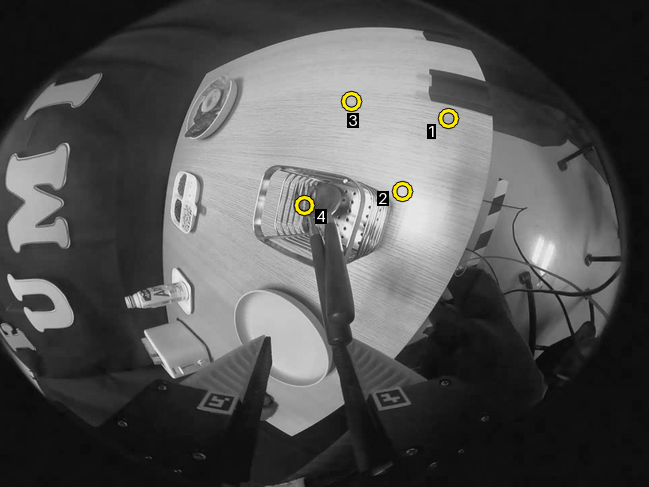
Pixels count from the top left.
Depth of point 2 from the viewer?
about 229 millimetres
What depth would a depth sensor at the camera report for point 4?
about 275 millimetres
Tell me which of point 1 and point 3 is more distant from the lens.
point 3
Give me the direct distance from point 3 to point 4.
about 194 millimetres
